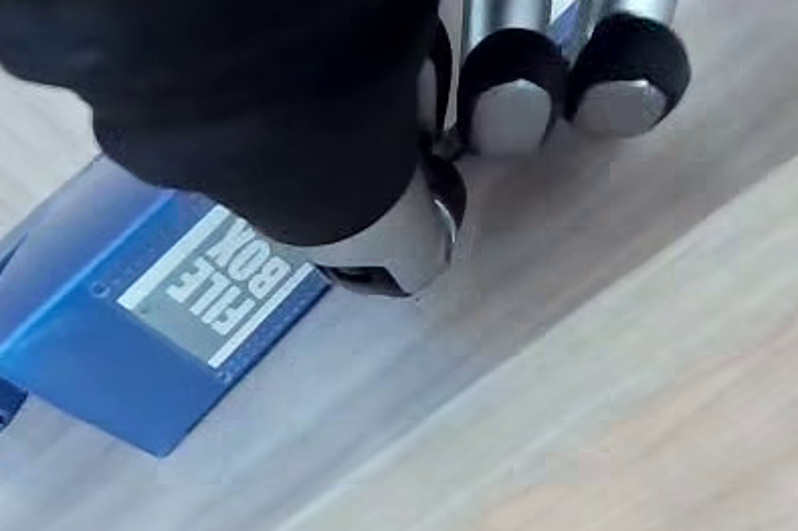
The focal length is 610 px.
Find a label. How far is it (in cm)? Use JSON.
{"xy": [217, 285], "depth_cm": 15.2}
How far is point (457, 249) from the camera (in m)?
0.133
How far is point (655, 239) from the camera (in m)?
0.102
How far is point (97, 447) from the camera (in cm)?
18.6
